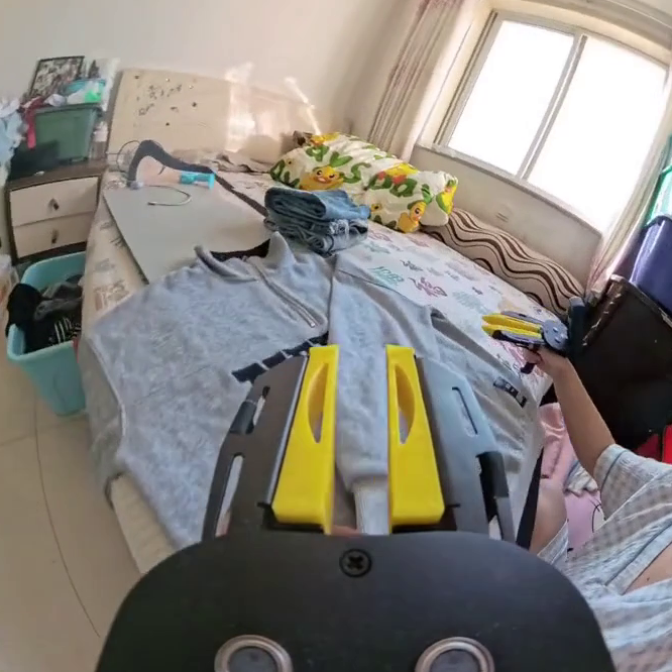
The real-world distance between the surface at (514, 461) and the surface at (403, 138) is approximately 100.6 inches.
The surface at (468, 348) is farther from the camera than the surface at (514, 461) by 11.8 inches.
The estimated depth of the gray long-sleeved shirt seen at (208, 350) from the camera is 16.9 inches.
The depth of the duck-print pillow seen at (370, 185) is 63.9 inches.
